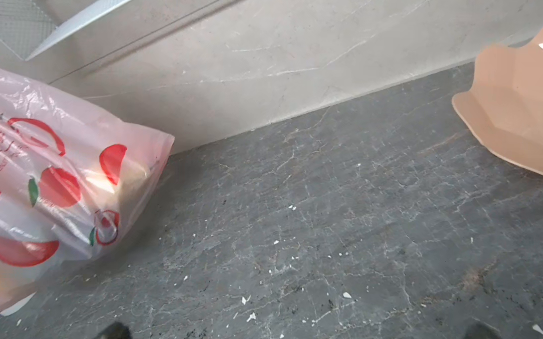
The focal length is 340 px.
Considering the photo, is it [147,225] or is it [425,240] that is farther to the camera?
[147,225]

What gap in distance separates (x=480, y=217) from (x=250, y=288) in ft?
0.876

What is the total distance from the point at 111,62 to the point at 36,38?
0.389ft

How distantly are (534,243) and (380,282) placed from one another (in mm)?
145

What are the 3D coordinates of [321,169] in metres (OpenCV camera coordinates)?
(0.074, -0.001, 0.497)

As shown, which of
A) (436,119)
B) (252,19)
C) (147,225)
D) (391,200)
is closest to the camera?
(391,200)

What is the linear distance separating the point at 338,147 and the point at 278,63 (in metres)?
0.194

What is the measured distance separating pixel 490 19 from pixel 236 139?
18.88 inches

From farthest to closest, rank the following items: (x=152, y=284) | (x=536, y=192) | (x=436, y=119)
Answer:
(x=152, y=284)
(x=436, y=119)
(x=536, y=192)

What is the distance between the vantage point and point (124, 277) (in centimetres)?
55.1

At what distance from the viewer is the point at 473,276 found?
0.989ft

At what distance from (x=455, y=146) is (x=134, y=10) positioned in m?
0.551

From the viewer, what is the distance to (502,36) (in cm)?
49.3

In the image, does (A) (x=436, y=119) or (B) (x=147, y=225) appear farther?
(B) (x=147, y=225)

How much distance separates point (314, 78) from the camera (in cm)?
60.3

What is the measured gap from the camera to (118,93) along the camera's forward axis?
0.713 m

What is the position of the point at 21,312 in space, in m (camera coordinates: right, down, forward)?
(-0.418, 0.224, 0.623)

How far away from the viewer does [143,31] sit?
0.609m

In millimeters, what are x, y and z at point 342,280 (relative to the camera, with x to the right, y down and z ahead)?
(77, 111, 364)

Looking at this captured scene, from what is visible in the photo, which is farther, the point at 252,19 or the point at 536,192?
the point at 252,19

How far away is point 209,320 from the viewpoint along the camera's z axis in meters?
0.416

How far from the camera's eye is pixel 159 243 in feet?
1.854

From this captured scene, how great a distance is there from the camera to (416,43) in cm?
52.6
